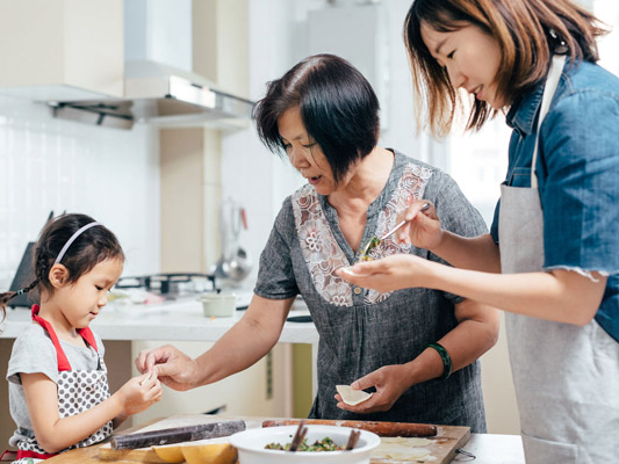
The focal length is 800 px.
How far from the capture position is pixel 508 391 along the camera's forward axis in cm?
219

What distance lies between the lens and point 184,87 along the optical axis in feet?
9.69

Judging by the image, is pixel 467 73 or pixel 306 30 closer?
pixel 467 73

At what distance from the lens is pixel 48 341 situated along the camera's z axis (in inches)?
53.9

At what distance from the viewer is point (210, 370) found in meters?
1.57

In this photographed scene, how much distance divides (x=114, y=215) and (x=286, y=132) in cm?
208

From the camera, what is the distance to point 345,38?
386 centimetres

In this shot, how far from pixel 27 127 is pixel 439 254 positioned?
6.81 feet

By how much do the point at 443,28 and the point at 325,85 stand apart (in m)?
0.46

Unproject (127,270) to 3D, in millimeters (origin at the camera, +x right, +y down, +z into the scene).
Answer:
(-816, 174, 3550)

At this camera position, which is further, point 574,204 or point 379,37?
point 379,37

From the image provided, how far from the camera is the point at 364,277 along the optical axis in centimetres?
103

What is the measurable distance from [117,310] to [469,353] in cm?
134

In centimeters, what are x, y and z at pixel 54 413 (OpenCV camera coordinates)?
(-42, 30, 130)

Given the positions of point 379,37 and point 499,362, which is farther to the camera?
point 379,37

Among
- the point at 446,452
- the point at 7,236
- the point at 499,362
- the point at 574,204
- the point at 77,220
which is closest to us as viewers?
the point at 574,204

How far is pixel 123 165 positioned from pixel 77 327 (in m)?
2.15

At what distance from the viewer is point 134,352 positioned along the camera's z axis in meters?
2.24

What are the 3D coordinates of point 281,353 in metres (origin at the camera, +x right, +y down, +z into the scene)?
(-0.12, 0.53, 3.49)

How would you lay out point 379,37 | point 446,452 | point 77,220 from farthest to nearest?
1. point 379,37
2. point 77,220
3. point 446,452

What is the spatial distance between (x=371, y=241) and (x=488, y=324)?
0.92 feet

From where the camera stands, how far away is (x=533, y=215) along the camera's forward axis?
1.01m

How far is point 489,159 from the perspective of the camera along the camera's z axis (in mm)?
4053
